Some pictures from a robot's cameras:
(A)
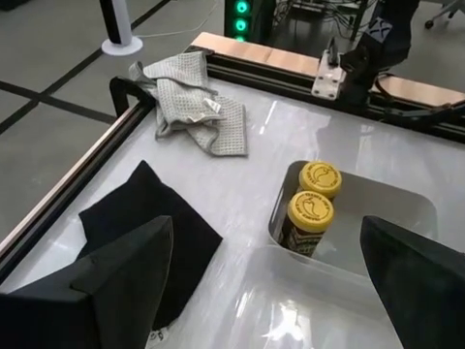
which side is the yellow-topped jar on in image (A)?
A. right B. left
A

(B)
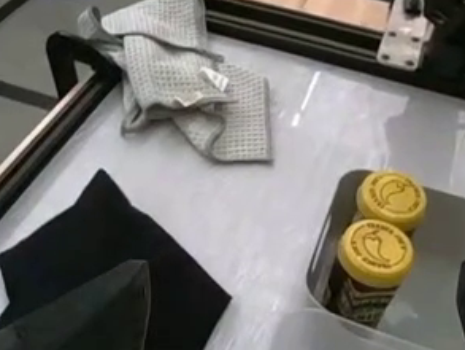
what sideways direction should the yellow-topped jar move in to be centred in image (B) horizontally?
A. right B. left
B

